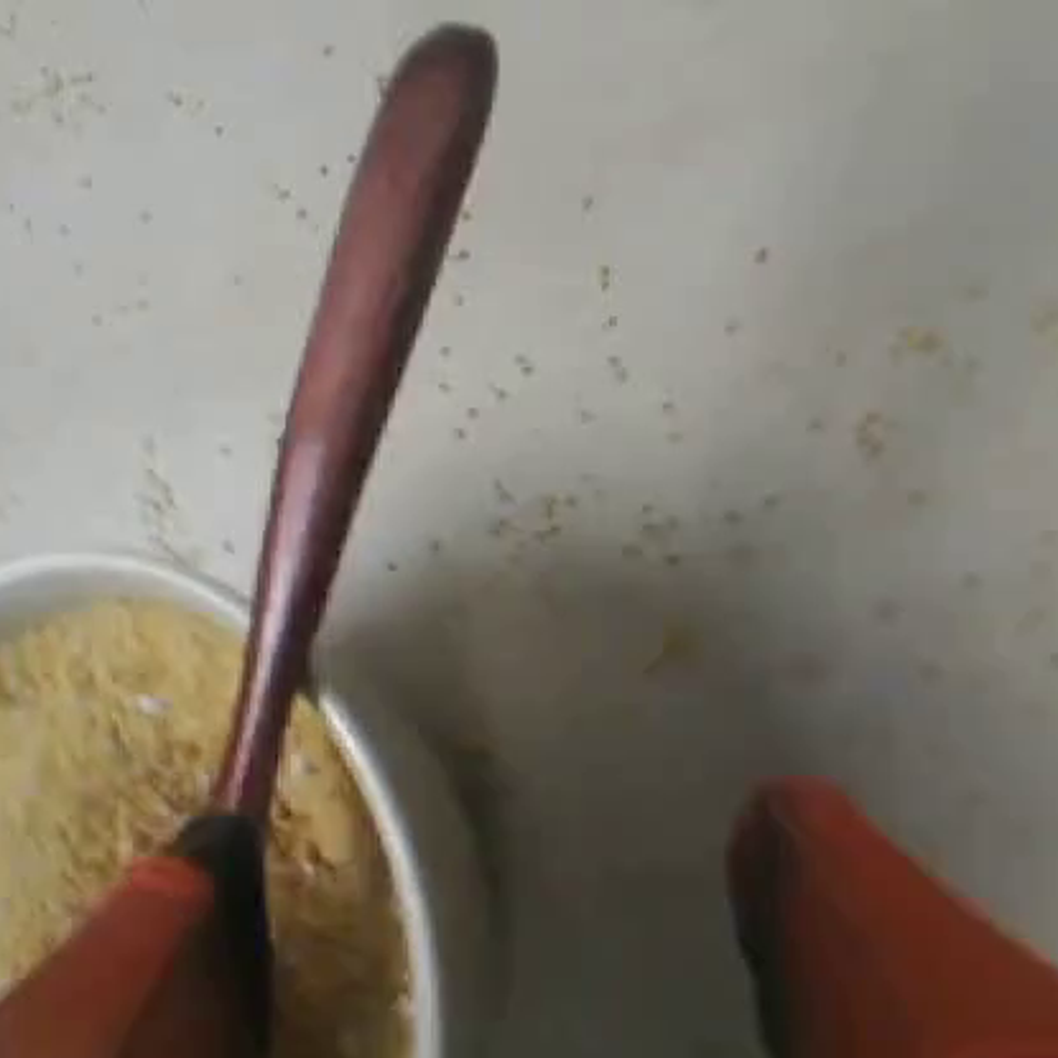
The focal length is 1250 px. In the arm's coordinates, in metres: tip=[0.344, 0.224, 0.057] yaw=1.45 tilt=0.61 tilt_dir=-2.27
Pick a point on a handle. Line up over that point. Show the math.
Handle: pixel (424, 141)
Going straight down, the gripper lands at: (750, 777)
Error right in the picture ~ -0.018 m
Error up in the picture ~ 0.077 m
Picture right, in the arm's axes = (cos(yaw), sin(yaw)) = (cos(1.45), sin(1.45)) = (0.121, 0.993)
Picture up, in the arm's axes = (-sin(yaw), cos(yaw)) = (-0.993, 0.121)
Move = error right * picture right + error up * picture up = -0.018 * (0.121, 0.993) + 0.077 * (-0.993, 0.121) = (-0.079, -0.009) m
Target = tip + move = (0.344, 0.224) + (-0.079, -0.009) = (0.265, 0.215) m
Length of the move = sqrt((-0.079)**2 + (-0.009)**2) = 0.080 m
Already lined up (within 0.02 m)? 0.080 >= 0.02, so no
